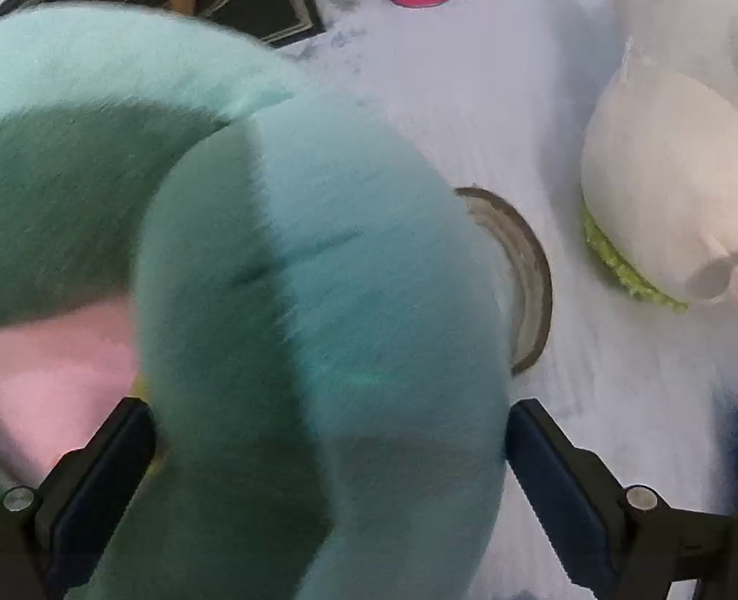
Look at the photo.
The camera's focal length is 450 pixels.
please estimate depth for pixel 233,8
Measure in mm. ~316 millimetres
Is pixel 489,179 nearer than 600 millimetres to the camera or not? Yes
what is distance between pixel 551,54 and pixel 181,437
Measure in mm. ~357 millimetres
For this photo, is pixel 362,356 or pixel 437,123 closer to the camera? Pixel 362,356
Can you tell me whether pixel 559,511 or pixel 551,54 is closer to the camera? Pixel 559,511
Compute the depth of pixel 181,437 in camera coordinates. Measure in mm. ~94 millimetres
What is the Euclidean distance between pixel 489,179 and pixel 233,8? Measure in mm. ~258 millimetres
